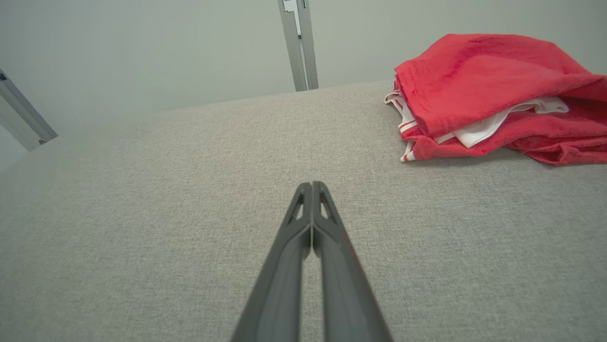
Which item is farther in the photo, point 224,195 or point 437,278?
point 224,195

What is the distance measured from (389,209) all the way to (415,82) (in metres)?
0.162

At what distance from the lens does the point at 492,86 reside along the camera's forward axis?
212 mm

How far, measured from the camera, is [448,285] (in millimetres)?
150

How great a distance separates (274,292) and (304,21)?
714 millimetres

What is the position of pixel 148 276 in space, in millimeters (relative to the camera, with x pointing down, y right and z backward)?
(88, -125, -188)

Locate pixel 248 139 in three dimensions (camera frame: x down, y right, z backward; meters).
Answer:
(-0.039, -0.070, -0.308)

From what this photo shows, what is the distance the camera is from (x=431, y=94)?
0.824ft

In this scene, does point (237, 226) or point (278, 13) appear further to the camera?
point (278, 13)

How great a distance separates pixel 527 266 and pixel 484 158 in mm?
105

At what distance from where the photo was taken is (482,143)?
0.207 metres

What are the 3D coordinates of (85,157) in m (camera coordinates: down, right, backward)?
(-0.018, -0.341, -0.360)

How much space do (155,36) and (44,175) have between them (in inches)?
19.70

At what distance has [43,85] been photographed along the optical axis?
0.756m

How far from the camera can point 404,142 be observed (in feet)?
0.835

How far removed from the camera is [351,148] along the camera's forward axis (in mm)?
258

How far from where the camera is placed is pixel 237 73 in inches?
28.34

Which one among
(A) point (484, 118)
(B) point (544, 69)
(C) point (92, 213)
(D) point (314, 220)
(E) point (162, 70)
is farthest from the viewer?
(E) point (162, 70)

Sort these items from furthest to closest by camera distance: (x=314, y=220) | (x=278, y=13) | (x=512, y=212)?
(x=278, y=13) → (x=512, y=212) → (x=314, y=220)

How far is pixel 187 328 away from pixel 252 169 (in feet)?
0.494

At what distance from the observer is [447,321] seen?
0.137 m

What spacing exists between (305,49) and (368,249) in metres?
0.644
